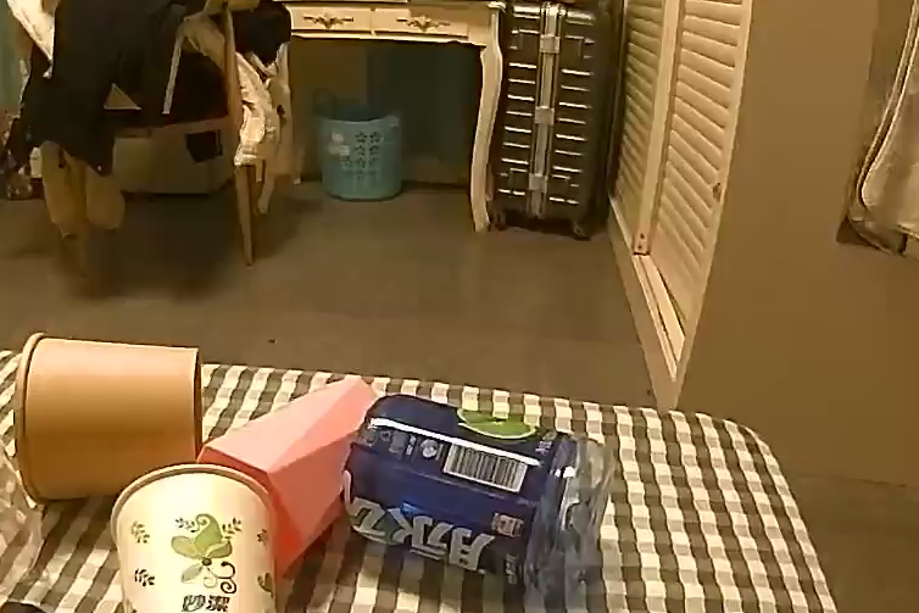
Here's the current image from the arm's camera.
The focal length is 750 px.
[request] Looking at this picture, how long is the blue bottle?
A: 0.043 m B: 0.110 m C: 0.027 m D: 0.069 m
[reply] B: 0.110 m
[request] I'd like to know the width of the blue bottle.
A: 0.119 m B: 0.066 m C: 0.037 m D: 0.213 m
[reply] B: 0.066 m
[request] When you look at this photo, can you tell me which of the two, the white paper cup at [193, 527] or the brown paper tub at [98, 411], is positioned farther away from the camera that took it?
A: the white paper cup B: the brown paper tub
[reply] B: the brown paper tub
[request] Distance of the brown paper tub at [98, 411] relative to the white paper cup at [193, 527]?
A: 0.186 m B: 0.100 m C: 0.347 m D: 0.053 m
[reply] B: 0.100 m
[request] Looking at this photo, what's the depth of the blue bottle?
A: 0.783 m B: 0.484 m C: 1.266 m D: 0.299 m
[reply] D: 0.299 m
